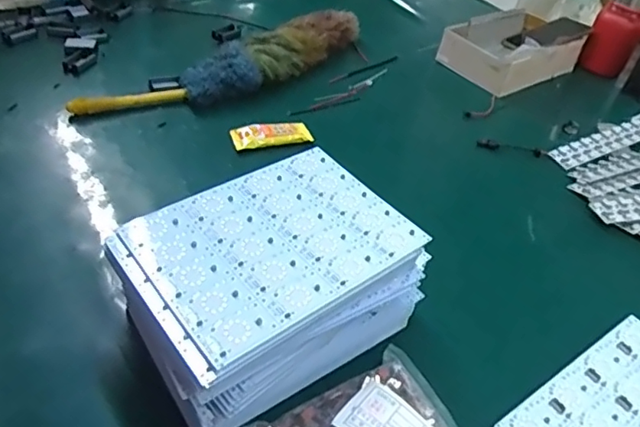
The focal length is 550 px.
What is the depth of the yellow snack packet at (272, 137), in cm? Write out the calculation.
Endpoints: (231, 140), (308, 129)
Actual size: about 11.5 cm
Size in pixels = sqrt((308 - 231)^2 + (140 - 129)^2) = 78 px
Distance from the camera = focal length * actual size / size in pixels = 550 * 11.5 / 78 = 81.1 cm
